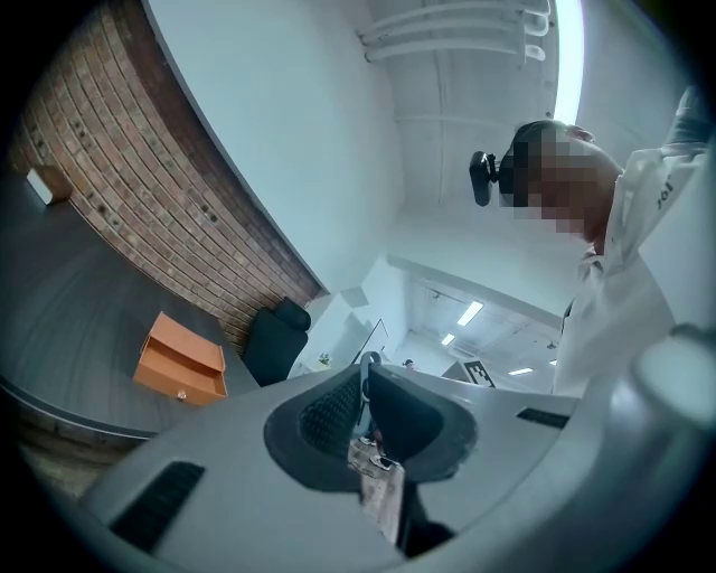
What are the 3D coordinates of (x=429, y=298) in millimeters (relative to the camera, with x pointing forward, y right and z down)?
(3886, 1698, 360)

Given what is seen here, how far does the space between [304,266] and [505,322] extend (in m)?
4.417

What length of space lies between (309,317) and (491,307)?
12.051ft

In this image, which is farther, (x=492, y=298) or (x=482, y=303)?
(x=482, y=303)

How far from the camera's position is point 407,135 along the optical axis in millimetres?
1435

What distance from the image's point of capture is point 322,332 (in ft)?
5.103

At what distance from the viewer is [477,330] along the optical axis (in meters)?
4.102

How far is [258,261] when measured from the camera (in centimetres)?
100.0

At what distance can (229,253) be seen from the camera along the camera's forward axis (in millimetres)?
825

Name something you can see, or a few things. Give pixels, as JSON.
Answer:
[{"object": "box", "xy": [180, 359]}]

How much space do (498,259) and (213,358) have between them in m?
2.122

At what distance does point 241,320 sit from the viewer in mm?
1008

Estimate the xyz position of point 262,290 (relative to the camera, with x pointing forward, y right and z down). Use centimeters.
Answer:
(108.8, -67.2, 5.0)

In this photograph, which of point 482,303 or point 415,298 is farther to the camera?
point 415,298

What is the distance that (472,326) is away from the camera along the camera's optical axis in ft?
13.285

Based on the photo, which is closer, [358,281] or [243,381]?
[243,381]

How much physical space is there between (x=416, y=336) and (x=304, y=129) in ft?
21.469

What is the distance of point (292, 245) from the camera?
3.408 ft
